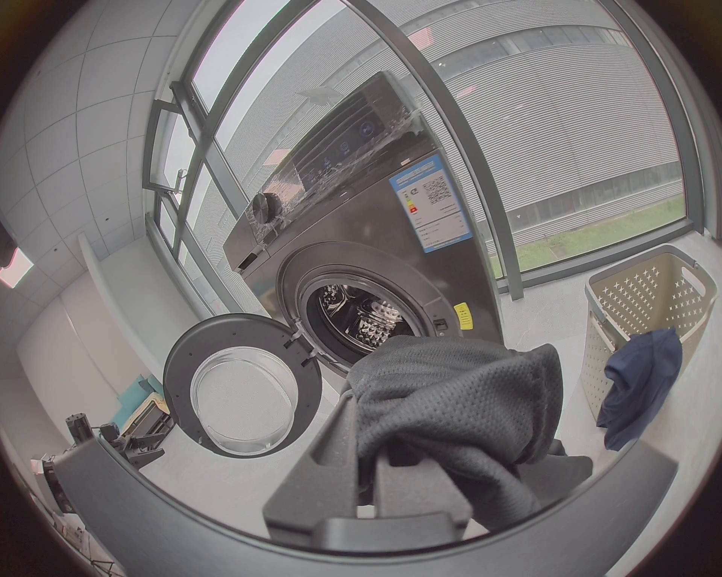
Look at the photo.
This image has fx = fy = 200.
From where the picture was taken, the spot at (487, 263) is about 23.3 centimetres away.
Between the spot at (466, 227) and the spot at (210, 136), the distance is 205.5 centimetres.
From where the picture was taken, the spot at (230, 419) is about 41.0 centimetres away.
